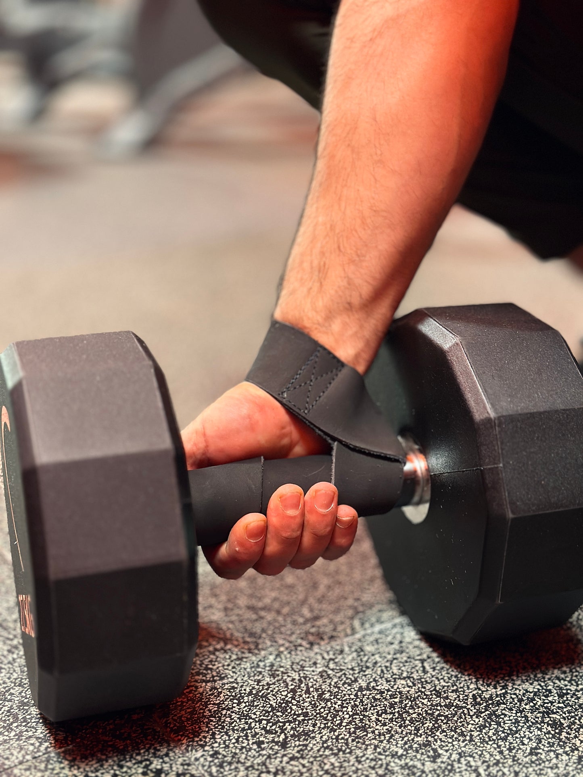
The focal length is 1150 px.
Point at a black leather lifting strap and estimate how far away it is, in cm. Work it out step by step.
Pixel: (332, 411)
Edges: (268, 330), (399, 493)
Apparent span = sqrt((399 - 268)**2 + (493 - 330)**2) = 209 px
Actual span ~ 11.0 cm
Depth = focal length * actual span / apparent span = 1150 * 11.0 / 209 = 60.5 cm
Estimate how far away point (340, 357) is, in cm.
61.7
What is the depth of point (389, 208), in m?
0.606
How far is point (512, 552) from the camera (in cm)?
54.2
